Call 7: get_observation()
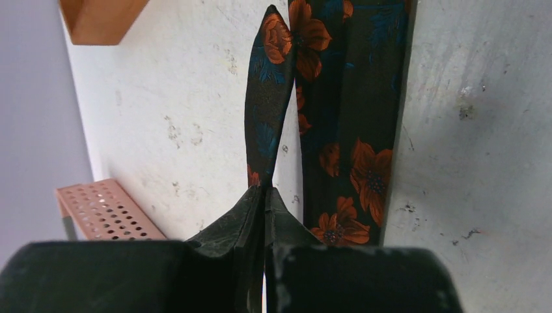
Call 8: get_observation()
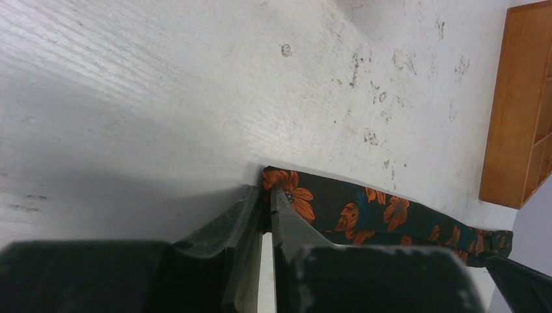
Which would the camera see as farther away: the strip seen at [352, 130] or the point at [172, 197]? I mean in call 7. the point at [172, 197]
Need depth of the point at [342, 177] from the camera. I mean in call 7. 0.165 m
